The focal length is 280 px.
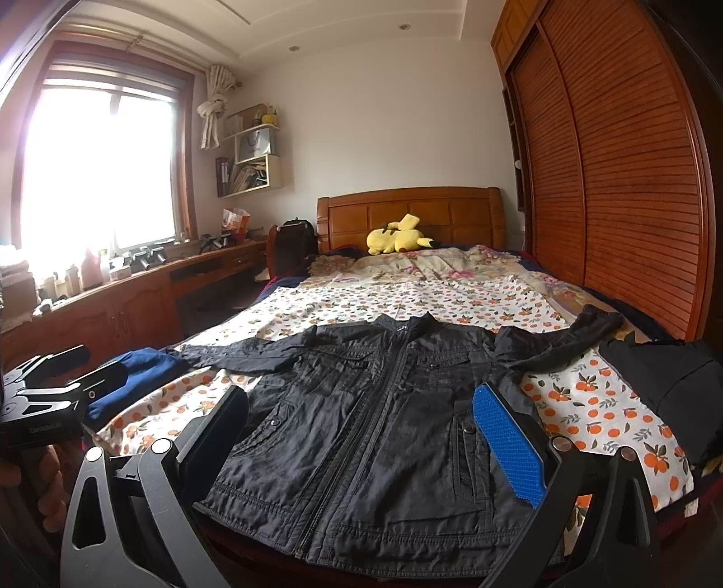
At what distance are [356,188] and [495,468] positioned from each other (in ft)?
7.33

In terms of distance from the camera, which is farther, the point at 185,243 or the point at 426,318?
the point at 185,243

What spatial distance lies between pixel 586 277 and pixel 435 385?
977 mm

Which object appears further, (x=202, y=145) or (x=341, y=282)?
(x=202, y=145)

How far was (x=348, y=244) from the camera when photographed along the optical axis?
216.1 centimetres

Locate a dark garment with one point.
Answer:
[669,385]

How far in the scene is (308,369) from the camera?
59.6cm

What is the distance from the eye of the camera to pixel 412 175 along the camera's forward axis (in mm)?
2030

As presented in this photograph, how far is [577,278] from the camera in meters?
1.00

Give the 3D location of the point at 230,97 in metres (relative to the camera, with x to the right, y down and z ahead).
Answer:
(-1.374, -2.182, 2.026)

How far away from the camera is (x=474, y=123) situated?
177.5 cm

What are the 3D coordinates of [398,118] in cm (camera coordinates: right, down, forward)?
(29.4, -156.2, 190.0)

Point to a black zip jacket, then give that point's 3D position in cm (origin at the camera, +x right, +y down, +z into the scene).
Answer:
[375,425], at (2.0, 17.9, 39.4)

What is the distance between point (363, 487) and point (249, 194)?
2.64 meters

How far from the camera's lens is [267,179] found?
6.763 ft

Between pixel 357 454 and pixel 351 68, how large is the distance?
2778 millimetres

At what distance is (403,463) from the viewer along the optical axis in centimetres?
30.1

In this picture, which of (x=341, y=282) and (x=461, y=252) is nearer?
(x=341, y=282)

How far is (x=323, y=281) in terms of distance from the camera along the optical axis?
158.4cm
